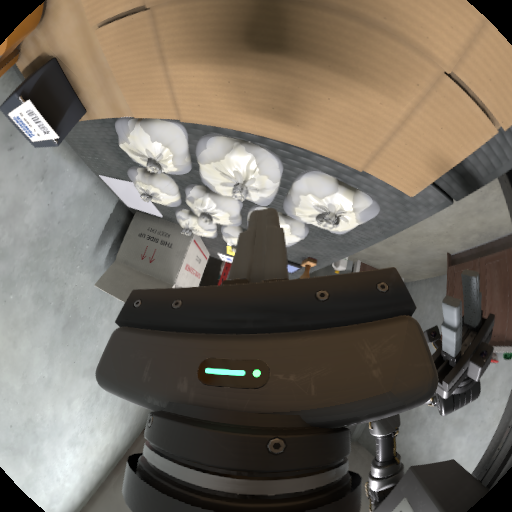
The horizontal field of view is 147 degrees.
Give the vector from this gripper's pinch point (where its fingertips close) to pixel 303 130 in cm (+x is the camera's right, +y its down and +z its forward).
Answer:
(3.8, -9.3, 1.1)

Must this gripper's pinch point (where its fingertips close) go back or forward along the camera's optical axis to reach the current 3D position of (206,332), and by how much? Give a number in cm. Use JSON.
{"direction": "back", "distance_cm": 9.2}

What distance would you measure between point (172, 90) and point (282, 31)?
12.4cm

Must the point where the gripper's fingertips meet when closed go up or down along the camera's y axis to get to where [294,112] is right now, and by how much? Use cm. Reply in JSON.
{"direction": "up", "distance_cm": 10.0}

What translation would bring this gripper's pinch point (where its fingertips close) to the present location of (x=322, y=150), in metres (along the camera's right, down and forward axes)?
(0.061, -0.081, 0.028)

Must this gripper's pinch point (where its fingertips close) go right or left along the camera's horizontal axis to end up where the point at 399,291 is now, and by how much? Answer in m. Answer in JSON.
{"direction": "right", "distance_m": 0.039}

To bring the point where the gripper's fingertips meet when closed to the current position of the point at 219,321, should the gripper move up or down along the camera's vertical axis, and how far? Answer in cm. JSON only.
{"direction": "down", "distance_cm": 4.7}

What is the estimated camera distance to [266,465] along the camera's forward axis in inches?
0.85

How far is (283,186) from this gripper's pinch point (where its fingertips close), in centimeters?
16.4

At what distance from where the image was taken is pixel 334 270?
2367mm

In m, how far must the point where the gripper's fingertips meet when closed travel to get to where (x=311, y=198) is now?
0.132

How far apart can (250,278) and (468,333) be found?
270 mm

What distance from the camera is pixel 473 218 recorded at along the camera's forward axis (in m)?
0.800

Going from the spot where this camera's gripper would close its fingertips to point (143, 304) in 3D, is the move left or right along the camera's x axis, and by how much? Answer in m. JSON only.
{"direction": "left", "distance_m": 0.053}

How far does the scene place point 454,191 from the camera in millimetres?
149

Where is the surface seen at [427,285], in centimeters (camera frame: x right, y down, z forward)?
(232.4, 40.0, 198.3)

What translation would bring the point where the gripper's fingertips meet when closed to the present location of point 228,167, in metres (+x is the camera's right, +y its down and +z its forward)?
(-0.041, -0.082, 0.079)

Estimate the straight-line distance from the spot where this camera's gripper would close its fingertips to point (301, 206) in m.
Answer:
0.145

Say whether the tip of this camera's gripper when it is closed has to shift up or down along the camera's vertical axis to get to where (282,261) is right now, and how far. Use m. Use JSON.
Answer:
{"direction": "down", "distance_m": 0.030}

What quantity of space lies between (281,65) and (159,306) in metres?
0.174
